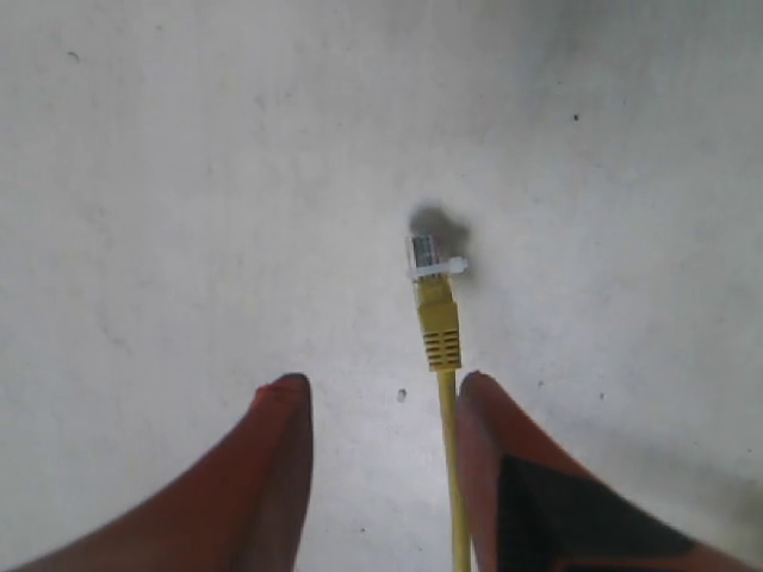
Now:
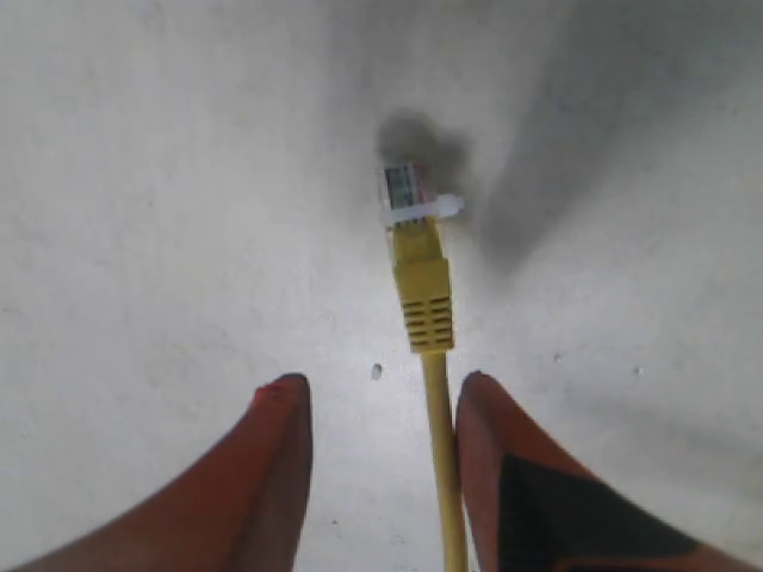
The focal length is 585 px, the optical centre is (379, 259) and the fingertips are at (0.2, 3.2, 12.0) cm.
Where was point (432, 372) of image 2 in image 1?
[444, 388]
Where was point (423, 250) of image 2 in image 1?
[439, 296]
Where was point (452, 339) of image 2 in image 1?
[460, 361]
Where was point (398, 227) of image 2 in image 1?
[421, 280]
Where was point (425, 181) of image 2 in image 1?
[440, 248]
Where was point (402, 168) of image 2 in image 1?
[425, 238]
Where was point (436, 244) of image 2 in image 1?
[449, 292]
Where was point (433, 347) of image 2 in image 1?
[445, 366]
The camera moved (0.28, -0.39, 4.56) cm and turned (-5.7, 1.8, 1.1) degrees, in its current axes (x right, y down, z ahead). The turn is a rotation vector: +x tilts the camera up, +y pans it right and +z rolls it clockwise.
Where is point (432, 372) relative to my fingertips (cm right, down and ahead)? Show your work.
Same point in image 1: (444, 388)
Lens distortion: small
With the camera's turn undone = (444, 388) rotated by (5.7, -1.8, -1.1) degrees = (426, 327)
Parallax in y = 327 - 372 = -45 px
Pixels from centre = 327 - 259 = 68 px
Depth = (focal length × move down - pixels from centre × move ahead) / parallax = (585 × (-0.39) - 68 × 4.56) / (-45) = (-228.15 - 310.08) / (-45) = -538.23 / (-45) = 12.0 cm
Right of the camera = (x - centre x) × depth / focal length = (432 - 379) × 12.0 / 585 = 1.1 cm
Down from the camera = (y - centre y) × depth / focal length = (372 - 259) × 12.0 / 585 = 2.3 cm
From the fingertips = (right, down, depth) - fingertips = (1.1, 2.3, 12.0) - (0.2, 3.2, 12.0) = (0.9, -0.9, 0.0) cm
If I closed now, would that point be between the fingertips? yes
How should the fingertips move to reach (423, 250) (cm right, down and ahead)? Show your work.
Same point in image 1: (439, 296)
Lens distortion: small, but the parallax is too slight for a reliable depth
Estimated depth ≈ 11.0 cm
Right of the camera = (x - centre x) × depth / focal length = (423 - 379) × 11.0 / 585 = 0.8 cm
Down from the camera = (y - centre y) × depth / focal length = (250 - 259) × 11.0 / 585 = -0.2 cm
From the fingertips = (right, down, depth) - fingertips = (0.8, -0.2, 11.0) - (0.2, 3.2, 12.0) = (0.6, -3.4, -1.0) cm
If I closed now, would that point be between the fingertips? no
